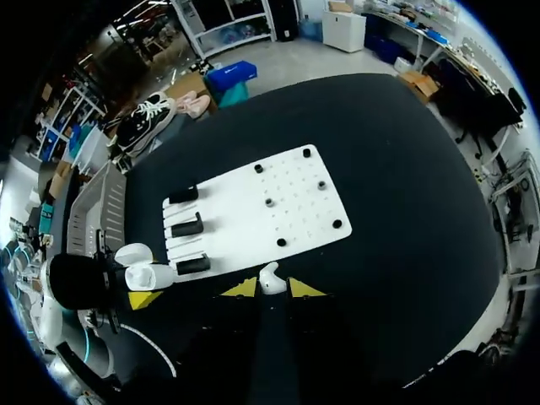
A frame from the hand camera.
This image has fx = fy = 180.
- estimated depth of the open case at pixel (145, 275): 4.5 inches.
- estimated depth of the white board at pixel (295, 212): 9.9 inches.
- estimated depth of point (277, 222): 9.9 inches.
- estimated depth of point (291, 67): 59.3 inches.
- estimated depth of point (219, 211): 10.7 inches.
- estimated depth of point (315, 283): 9.0 inches.
